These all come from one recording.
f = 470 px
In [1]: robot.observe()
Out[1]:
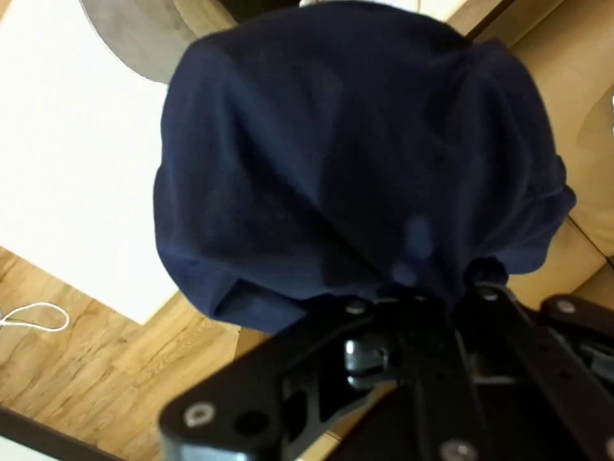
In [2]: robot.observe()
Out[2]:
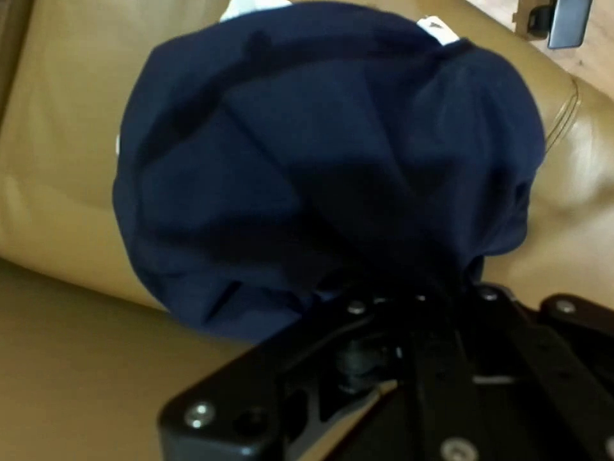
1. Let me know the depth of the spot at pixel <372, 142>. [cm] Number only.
12.3
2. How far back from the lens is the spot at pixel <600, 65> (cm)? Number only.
105.8
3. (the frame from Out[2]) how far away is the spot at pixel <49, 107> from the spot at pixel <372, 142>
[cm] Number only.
47.5
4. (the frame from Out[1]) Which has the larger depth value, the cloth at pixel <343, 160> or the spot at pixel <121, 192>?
spot at pixel <121, 192>
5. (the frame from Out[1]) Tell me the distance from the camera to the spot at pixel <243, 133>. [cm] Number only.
12.7
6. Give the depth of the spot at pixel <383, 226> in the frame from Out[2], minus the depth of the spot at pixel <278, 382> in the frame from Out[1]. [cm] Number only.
2.9
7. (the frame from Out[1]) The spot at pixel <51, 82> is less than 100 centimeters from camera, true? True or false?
True
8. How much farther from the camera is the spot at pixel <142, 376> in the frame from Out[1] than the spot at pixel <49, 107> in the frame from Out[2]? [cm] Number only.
143.2
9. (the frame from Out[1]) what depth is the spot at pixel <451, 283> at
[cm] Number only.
12.6
